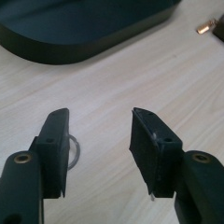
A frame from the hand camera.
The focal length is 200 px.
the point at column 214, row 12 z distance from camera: 367 millimeters
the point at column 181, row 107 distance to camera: 235 millimeters
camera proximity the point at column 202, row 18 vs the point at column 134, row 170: the point at column 134, row 170
